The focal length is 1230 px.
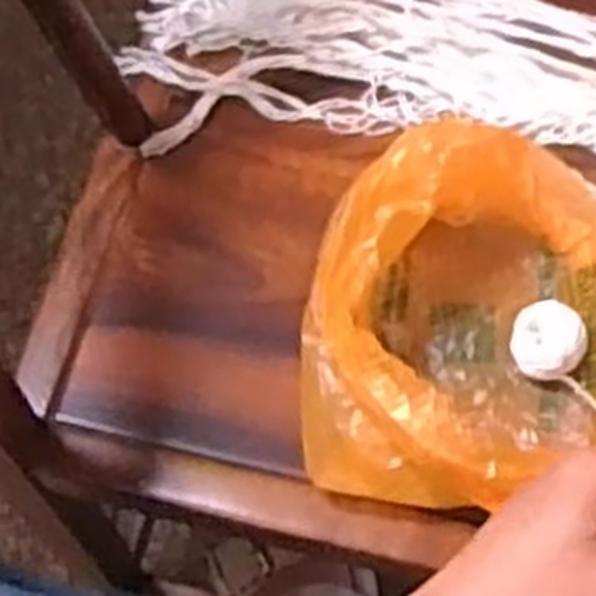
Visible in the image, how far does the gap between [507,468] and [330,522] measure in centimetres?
10.8

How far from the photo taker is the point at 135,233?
0.731 meters

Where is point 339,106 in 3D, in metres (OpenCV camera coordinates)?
(0.026, -0.112, 0.748)

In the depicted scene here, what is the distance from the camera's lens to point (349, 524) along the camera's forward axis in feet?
2.080

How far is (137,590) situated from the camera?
2.973 ft

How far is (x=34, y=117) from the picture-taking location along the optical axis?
131.4 cm

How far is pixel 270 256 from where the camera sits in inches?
28.09

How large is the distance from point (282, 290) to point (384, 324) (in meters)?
0.062

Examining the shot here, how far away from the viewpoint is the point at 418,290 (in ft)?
2.269

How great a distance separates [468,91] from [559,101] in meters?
0.054

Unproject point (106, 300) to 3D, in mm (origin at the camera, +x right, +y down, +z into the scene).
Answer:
(-107, 3, 716)

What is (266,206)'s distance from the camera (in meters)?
0.725

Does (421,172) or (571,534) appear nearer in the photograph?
(571,534)

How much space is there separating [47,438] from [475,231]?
0.264m

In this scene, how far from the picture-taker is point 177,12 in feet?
2.561

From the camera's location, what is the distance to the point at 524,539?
1.370 feet

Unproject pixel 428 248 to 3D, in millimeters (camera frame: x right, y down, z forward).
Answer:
(75, -28, 705)

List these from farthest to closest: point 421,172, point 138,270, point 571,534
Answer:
point 138,270, point 421,172, point 571,534

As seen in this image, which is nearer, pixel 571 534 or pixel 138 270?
pixel 571 534

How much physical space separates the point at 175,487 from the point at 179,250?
144mm

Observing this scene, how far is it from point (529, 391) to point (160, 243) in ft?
0.751

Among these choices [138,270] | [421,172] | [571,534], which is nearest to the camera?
[571,534]
